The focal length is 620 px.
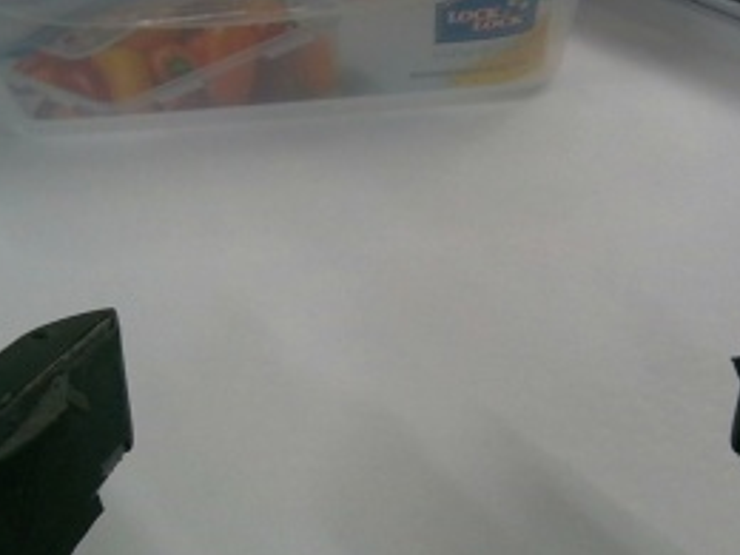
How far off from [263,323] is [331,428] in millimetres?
34

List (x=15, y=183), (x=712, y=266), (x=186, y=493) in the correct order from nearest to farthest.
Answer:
(x=186, y=493) → (x=712, y=266) → (x=15, y=183)

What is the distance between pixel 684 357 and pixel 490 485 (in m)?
0.057

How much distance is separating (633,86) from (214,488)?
0.175m

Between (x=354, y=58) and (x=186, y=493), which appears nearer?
(x=186, y=493)

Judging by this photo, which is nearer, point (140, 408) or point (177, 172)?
point (140, 408)

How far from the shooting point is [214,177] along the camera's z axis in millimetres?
187

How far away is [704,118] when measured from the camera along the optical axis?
193mm

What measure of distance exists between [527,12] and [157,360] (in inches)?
5.47

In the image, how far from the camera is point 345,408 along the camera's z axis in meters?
0.143

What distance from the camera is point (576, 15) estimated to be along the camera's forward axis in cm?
22.5

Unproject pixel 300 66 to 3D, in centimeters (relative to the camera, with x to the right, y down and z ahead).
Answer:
(-2.1, -6.2, 18.5)

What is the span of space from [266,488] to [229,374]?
0.030 m

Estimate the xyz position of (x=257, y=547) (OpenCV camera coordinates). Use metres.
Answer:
(-0.023, 0.056, 0.127)

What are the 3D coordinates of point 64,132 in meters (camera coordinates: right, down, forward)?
(-0.098, -0.046, 0.199)

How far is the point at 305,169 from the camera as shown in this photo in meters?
0.187

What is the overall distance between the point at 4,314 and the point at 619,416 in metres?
0.156

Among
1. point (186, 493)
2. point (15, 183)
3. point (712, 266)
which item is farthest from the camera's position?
point (15, 183)

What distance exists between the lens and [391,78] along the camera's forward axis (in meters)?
0.191

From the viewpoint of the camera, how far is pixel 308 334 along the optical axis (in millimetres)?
155

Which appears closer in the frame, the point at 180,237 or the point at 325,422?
the point at 325,422

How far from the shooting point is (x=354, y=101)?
197 mm

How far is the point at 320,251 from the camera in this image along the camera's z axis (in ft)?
0.556
